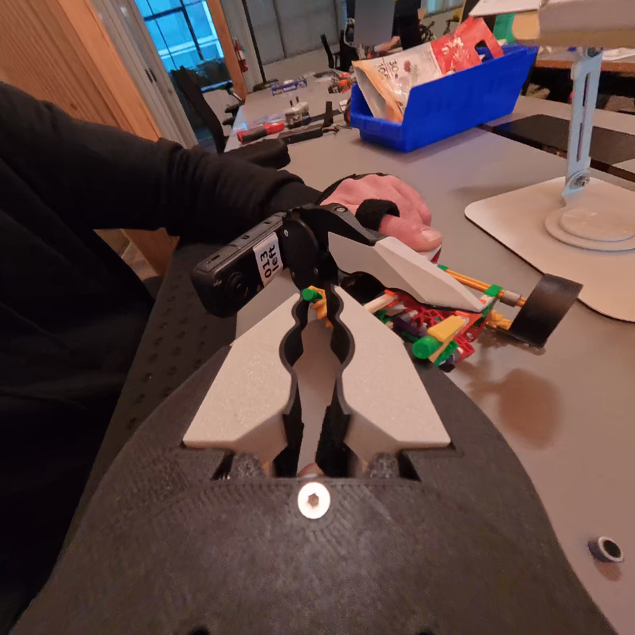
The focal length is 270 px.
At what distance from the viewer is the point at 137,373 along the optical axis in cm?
24.8

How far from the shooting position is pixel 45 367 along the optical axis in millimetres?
255

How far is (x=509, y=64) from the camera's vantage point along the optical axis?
0.486 m

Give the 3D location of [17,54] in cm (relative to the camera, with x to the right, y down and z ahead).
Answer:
(-55.0, -48.1, 48.7)

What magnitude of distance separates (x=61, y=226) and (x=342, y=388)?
38.1cm

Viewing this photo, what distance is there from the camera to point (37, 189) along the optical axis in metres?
0.292

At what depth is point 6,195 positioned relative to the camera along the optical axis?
0.254 metres

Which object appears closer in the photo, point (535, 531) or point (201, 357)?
point (535, 531)

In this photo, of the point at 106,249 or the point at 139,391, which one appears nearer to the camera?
the point at 139,391

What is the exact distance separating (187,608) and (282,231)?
217 millimetres

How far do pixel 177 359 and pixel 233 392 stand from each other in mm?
205

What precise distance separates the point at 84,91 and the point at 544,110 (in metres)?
0.929

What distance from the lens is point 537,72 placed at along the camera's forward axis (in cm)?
179.7

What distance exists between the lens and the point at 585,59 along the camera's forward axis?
23.1 cm

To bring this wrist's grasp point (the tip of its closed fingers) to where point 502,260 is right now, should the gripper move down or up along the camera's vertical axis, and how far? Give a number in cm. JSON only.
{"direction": "up", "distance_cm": 4.5}

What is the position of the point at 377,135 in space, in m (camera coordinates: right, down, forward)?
(0.129, -0.390, 0.570)

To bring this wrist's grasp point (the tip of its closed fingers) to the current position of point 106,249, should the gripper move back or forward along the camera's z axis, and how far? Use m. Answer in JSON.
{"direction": "forward", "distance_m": 0.209}

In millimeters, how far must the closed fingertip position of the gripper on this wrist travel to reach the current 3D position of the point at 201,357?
152

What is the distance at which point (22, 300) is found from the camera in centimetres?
25.0

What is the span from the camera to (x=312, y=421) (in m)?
0.204

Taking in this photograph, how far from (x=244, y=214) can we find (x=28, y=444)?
31.6 centimetres

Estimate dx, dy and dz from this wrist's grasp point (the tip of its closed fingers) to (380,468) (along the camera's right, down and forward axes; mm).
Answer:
(13, 47, -95)

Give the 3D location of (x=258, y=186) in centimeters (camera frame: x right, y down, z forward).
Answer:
(-7.5, -16.7, 33.8)

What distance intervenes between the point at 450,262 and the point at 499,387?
5.93 inches

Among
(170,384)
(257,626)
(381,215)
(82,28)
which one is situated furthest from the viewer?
(82,28)

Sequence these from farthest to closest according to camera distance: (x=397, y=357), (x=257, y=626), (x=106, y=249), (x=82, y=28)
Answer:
(x=82, y=28) > (x=106, y=249) > (x=397, y=357) > (x=257, y=626)
